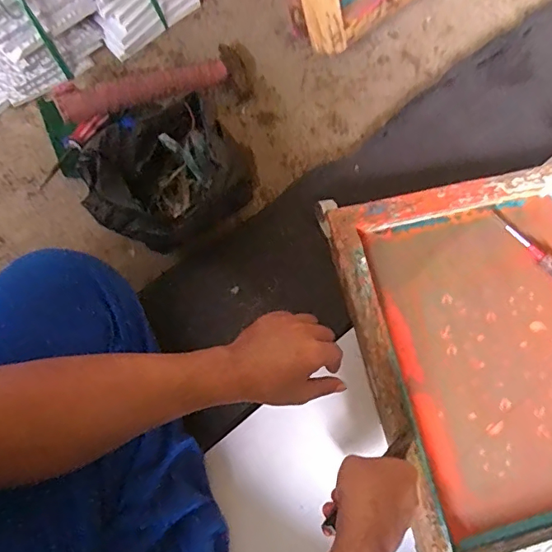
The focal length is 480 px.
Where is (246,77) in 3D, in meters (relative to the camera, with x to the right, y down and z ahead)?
(-0.044, -0.297, 0.723)

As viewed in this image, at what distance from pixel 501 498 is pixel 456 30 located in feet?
2.18

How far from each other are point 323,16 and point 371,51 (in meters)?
0.12

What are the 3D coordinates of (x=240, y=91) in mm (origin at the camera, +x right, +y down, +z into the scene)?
(-53, -274, 716)

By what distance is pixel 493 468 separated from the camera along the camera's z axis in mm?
590

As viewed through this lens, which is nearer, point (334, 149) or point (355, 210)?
point (355, 210)

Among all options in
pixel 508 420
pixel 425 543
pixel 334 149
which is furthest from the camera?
pixel 334 149

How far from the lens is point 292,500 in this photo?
56.8cm

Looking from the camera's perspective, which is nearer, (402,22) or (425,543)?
(425,543)

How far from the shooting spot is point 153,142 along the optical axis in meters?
0.59

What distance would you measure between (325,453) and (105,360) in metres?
0.30

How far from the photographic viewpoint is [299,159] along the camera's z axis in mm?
698

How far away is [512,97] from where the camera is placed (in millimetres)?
720

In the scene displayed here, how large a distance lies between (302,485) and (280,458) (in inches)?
1.58

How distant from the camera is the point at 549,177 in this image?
2.118 feet

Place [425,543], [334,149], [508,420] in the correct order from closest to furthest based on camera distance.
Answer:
[425,543] < [508,420] < [334,149]

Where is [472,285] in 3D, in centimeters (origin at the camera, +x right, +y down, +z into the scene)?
(26.2, 1.3, 64.5)

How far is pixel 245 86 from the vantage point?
2.362ft

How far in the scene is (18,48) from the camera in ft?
1.99

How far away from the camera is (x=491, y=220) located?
26.17 inches

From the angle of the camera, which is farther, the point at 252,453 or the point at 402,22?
the point at 402,22

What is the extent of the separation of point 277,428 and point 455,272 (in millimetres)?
311

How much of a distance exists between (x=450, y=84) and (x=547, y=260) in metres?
0.29
